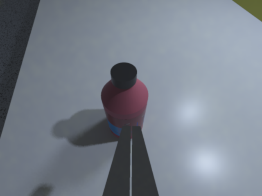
**Relative to the gripper, how far over to the left or right is the bottle? A rough figure will do.**
8 millimeters left.

**What is the depth gap between the gripper fingertips and the bottle, along the approach direction only? A rough figure will do.**
The bottle: 61 millimeters.

